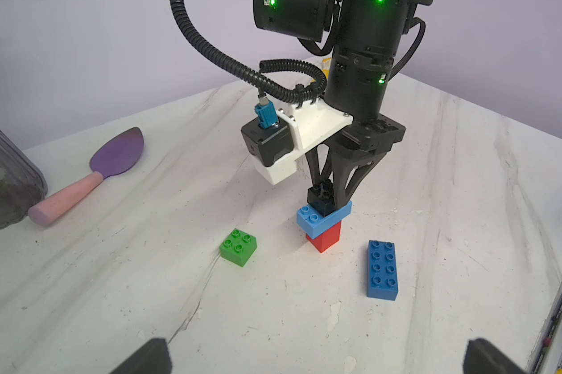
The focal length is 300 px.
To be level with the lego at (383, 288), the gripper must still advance 0.192 metres.
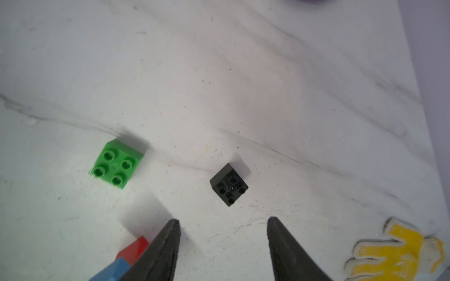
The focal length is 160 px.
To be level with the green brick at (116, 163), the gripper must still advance 0.058 metres.
